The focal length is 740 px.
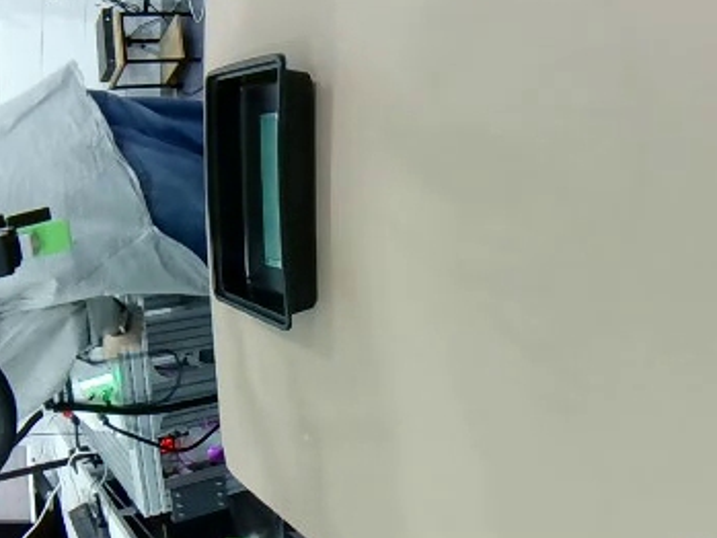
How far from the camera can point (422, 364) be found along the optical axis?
0.432 metres

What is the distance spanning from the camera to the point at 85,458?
202.5cm

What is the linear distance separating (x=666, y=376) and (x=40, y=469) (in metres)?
2.343

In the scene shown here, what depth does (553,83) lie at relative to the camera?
328 millimetres

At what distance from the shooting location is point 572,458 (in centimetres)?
33.9

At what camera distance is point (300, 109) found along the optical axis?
493mm

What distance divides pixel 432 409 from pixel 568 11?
23.9cm

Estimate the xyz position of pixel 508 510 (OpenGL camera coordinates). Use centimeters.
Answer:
(8.1, -13.2, -38.2)

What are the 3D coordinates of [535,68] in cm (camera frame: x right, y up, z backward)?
(8.2, 9.7, -33.7)

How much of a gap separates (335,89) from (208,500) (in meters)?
1.510

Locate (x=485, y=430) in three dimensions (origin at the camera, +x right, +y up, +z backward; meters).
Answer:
(0.069, -0.088, -0.390)

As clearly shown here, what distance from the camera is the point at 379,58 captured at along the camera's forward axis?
0.440m

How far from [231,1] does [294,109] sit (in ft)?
0.633

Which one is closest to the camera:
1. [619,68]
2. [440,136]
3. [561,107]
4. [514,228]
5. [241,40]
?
[619,68]

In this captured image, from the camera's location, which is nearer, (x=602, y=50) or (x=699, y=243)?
(x=699, y=243)

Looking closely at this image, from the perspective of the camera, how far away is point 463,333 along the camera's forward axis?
39.8 cm

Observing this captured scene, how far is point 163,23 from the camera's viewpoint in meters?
3.089

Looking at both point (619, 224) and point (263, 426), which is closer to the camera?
point (619, 224)

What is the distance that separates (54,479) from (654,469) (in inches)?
99.78

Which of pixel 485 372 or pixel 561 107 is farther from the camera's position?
pixel 485 372

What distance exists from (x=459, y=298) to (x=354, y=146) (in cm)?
13.2

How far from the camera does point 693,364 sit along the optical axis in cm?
27.8

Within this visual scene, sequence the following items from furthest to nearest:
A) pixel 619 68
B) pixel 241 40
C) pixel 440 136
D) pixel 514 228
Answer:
pixel 241 40, pixel 440 136, pixel 514 228, pixel 619 68
